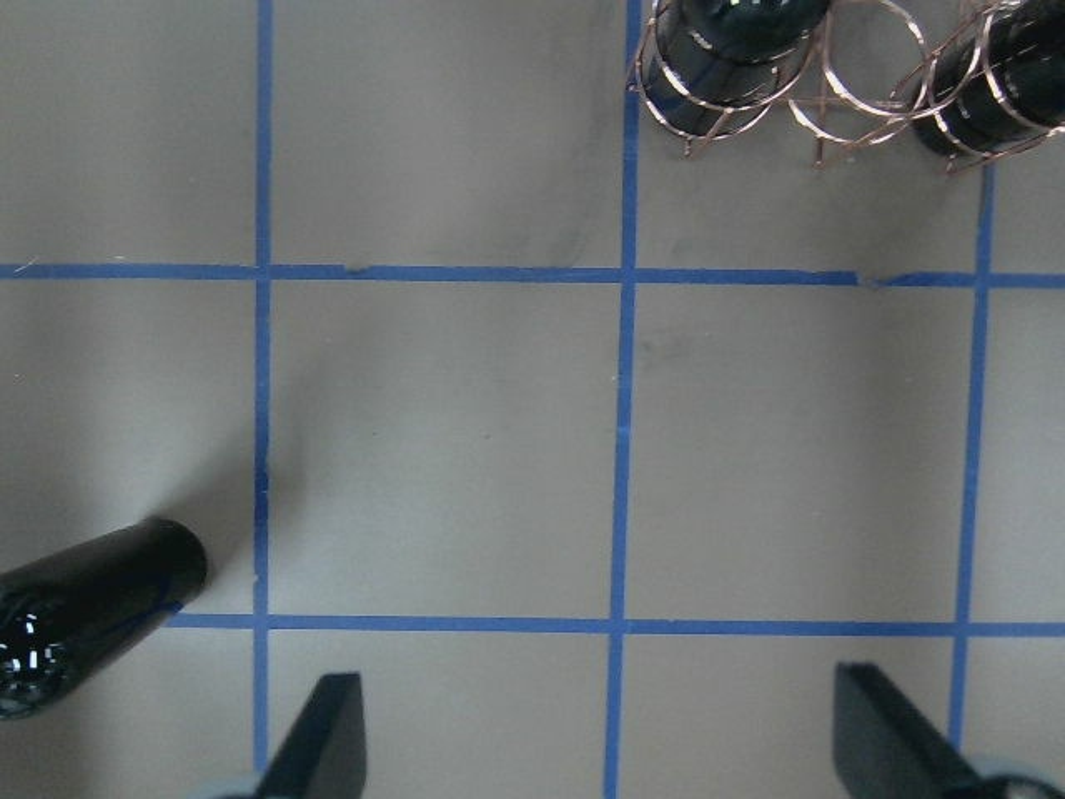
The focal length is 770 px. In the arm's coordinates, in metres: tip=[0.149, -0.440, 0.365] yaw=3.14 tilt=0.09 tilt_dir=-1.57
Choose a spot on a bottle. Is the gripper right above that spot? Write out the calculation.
Bottle: at (84, 603)
Where the gripper would land: (557, 481)
Offset right in the image ≈ -0.259 m
Offset up in the image ≈ -0.047 m
Image right, in the arm's axes = (cos(yaw), sin(yaw)) = (cos(3.14), sin(3.14)) = (-1.000, 0.002)
Image up, in the arm's axes = (-sin(yaw), cos(yaw)) = (-0.002, -1.000)
Move = offset right · image right + offset up · image up = -0.259 · (-1.000, 0.002) + (-0.047) · (-0.002, -1.000) = (0.259, 0.046) m
New position = tip + move = (0.149, -0.440) + (0.259, 0.046) = (0.408, -0.394) m
Distance to move = √(0.259² + 0.046²) = 0.263 m
Lined up (within 0.02 m)? 0.263 ≥ 0.02, so no
